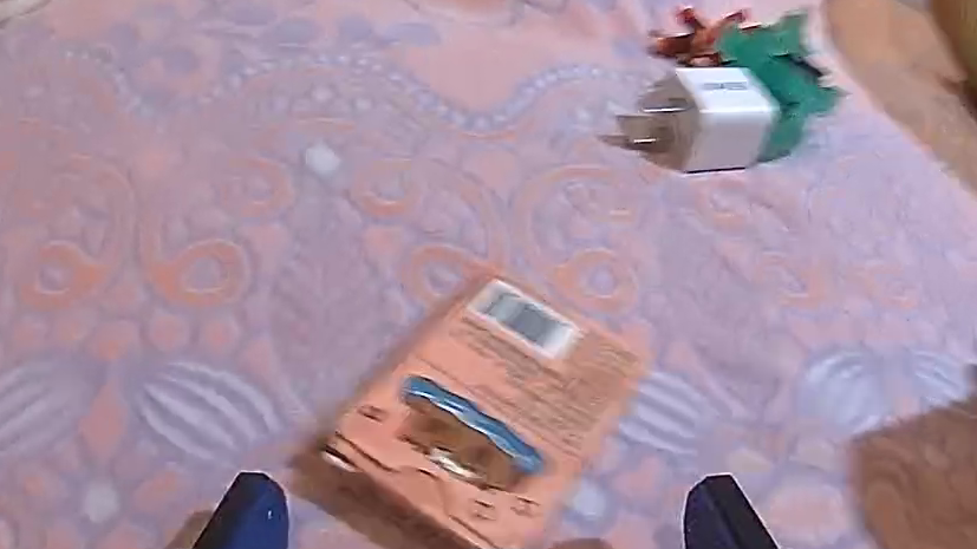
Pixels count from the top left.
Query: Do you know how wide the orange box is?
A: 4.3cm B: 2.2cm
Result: A
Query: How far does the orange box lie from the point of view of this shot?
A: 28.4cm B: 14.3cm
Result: B
